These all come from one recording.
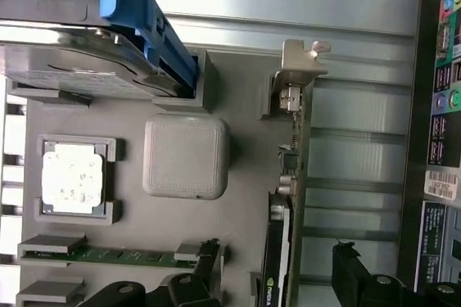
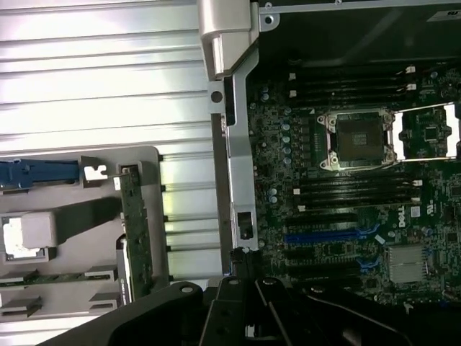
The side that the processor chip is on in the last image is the right.
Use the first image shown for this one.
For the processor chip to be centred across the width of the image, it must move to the right.
